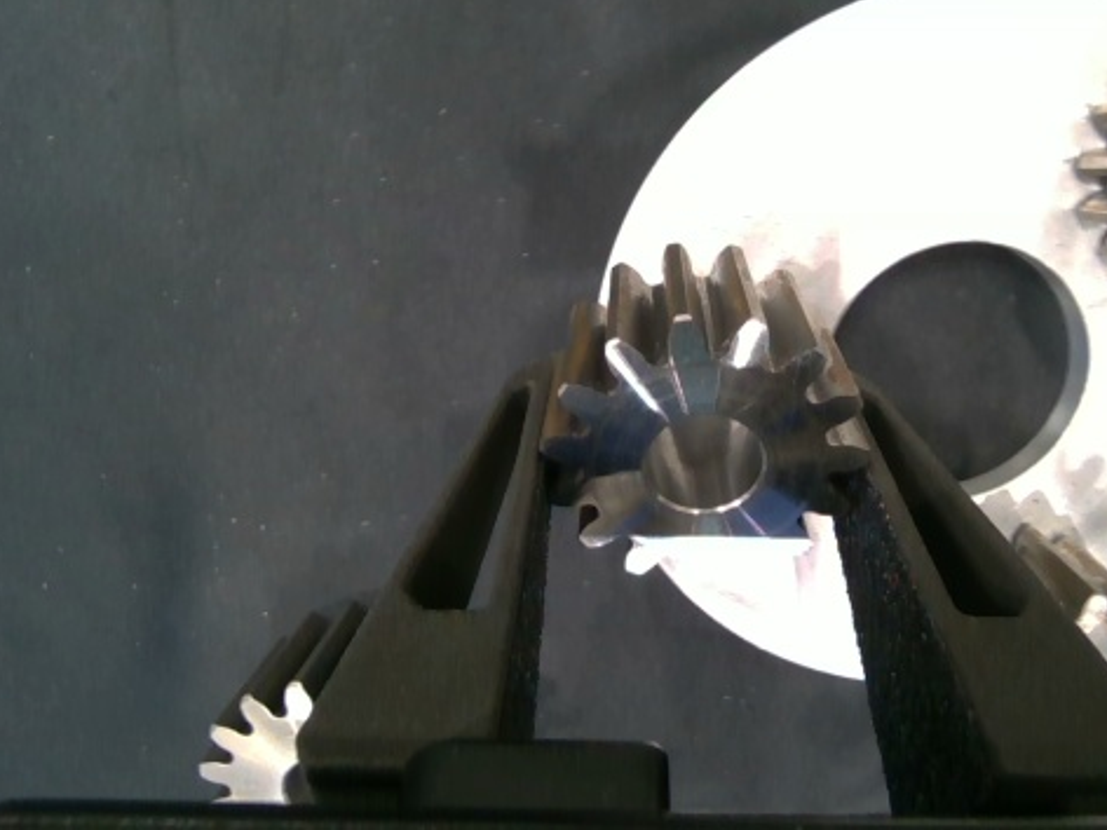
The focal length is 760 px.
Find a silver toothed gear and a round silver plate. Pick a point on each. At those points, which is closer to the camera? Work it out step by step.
Silver toothed gear: at (704, 451), depth ≈ 10.0 cm
Round silver plate: at (883, 146), depth ≈ 13.5 cm
Compare the depths: 10.0 < 13.5
Closer to the camera: silver toothed gear
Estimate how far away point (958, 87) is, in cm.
13.1
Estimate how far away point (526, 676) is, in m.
0.082
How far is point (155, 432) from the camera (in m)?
0.162
